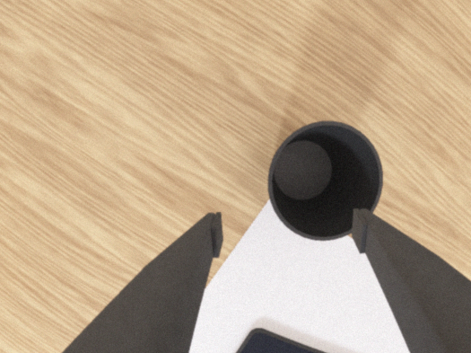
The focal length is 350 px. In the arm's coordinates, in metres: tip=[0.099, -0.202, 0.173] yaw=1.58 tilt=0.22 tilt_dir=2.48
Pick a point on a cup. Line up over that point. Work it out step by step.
Cup: at (324, 180)
Where the gripper would land: (255, 180)
Gap right in the picture ≈ 0.063 m
Gap up in the picture ≈ -0.002 m
Picture right, in the arm's axes = (cos(yaw), sin(yaw)) = (cos(1.58), sin(1.58)) = (-0.009, 1.000)
Picture up, in the arm's axes = (-sin(yaw), cos(yaw)) = (-1.000, -0.009)
Move = gap right × picture right + gap up × picture up = 0.063 × (-0.009, 1.000) + (-0.002) × (-1.000, -0.009) = (0.001, 0.063) m
Goal = tip + move = (0.099, -0.202) + (0.001, 0.063) = (0.100, -0.139) m
Distance to move = √(0.001² + 0.063²) = 0.063 m
Lined up already (within 0.02 m)? 0.063 ≥ 0.02, so no
